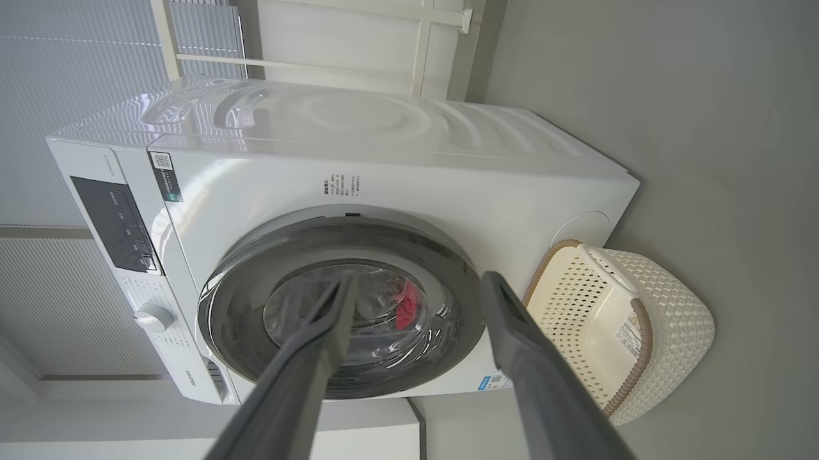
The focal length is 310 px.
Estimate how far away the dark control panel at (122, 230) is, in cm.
44.1
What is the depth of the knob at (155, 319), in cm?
49.2
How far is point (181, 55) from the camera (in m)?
1.170
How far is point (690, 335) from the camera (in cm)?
37.2
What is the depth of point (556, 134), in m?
0.654
